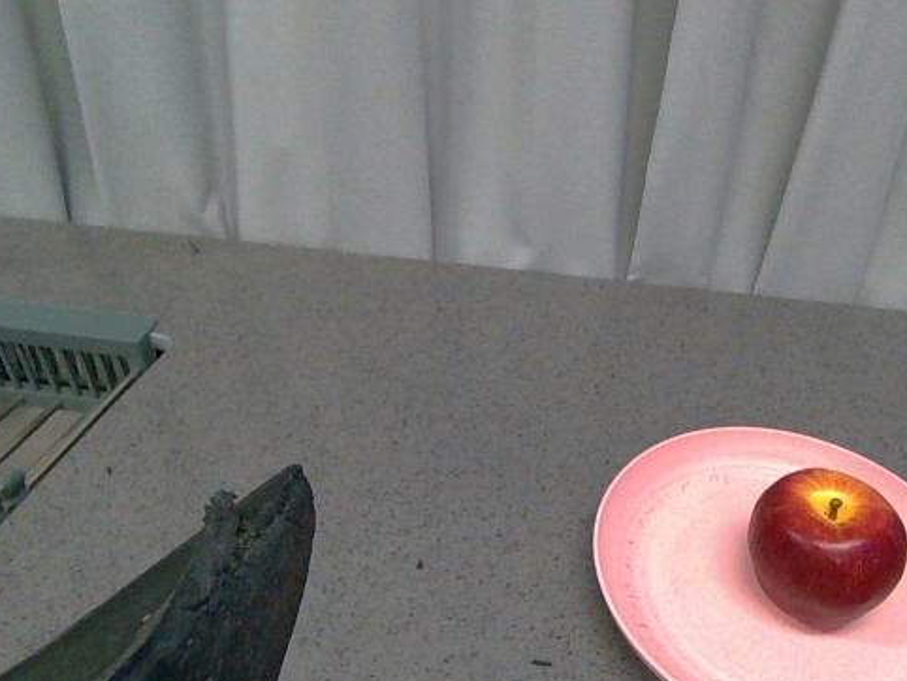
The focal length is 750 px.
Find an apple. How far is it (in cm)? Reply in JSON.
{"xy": [825, 535], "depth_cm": 38.5}
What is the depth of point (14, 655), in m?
0.385
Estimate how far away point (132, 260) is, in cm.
74.2
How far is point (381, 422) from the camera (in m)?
0.555
